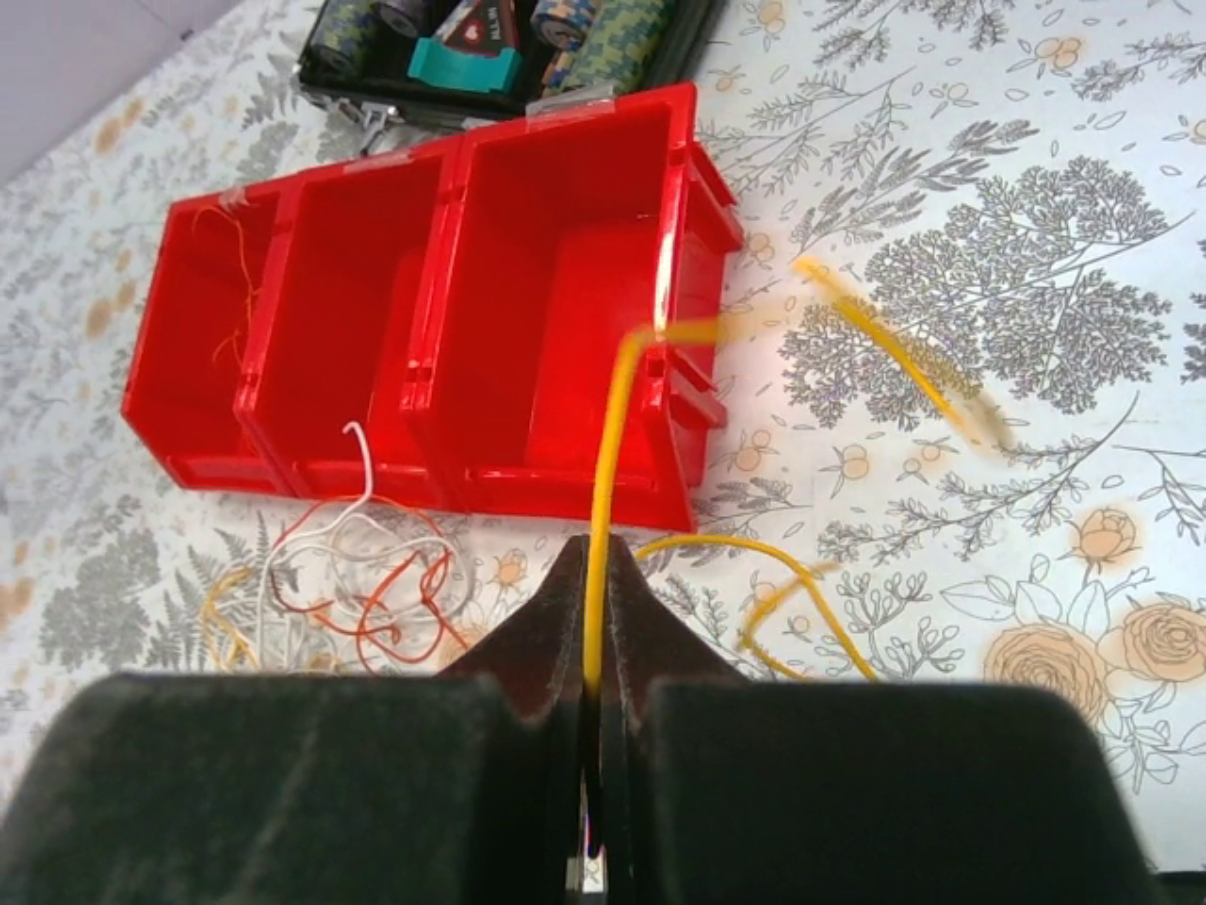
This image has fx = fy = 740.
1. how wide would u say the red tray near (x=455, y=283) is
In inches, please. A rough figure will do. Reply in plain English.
The real-world width of the red tray near (x=455, y=283) is close to 7 inches.
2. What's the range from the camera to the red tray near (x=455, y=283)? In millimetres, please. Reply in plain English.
The red tray near (x=455, y=283) lies at roughly 339 millimetres from the camera.
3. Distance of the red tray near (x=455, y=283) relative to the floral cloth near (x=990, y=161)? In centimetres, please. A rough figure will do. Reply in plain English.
Measured point to point, the floral cloth near (x=990, y=161) and the red tray near (x=455, y=283) are 24 centimetres apart.
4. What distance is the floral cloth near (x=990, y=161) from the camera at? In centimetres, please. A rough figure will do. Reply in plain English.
The z-distance from the camera to the floral cloth near (x=990, y=161) is 31 centimetres.
